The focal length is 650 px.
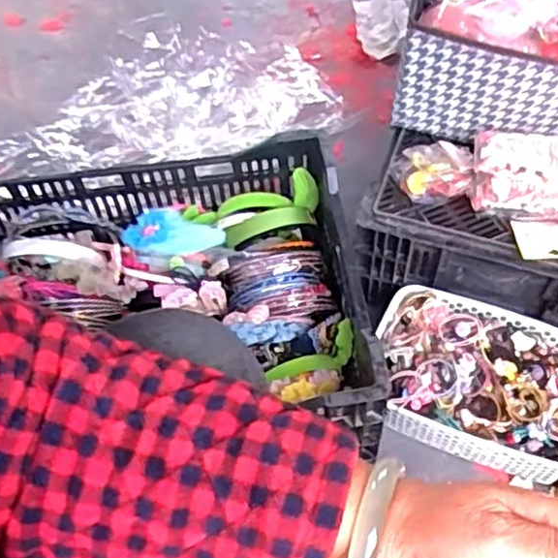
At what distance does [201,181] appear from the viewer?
0.920 meters

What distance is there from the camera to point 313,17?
1.463 metres

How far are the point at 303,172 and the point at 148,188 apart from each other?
0.210m

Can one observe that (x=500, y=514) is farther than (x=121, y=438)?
No

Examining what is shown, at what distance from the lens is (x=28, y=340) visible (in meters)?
0.334

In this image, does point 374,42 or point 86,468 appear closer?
point 86,468

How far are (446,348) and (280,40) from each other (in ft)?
2.816

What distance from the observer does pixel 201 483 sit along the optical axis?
308 mm

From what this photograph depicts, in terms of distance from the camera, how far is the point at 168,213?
3.021 feet

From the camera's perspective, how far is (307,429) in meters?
0.324

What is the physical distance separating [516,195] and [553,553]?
0.591 meters

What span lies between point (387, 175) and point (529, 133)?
0.193 metres

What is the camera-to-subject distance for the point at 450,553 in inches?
10.95

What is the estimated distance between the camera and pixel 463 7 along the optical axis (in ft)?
2.655

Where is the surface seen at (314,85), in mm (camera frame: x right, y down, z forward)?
(65, -335, 1166)

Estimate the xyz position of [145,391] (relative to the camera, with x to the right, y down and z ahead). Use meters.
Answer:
(-0.066, 0.057, 0.332)

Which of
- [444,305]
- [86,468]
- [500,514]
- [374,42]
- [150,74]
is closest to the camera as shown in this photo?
[500,514]

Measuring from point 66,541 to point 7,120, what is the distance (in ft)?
3.860

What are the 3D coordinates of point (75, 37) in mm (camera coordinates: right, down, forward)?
(-432, -514, 1488)

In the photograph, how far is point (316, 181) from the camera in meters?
0.926

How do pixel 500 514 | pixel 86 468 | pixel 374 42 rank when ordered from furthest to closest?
1. pixel 374 42
2. pixel 86 468
3. pixel 500 514

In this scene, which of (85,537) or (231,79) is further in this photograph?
(231,79)

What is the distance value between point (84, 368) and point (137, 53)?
956mm
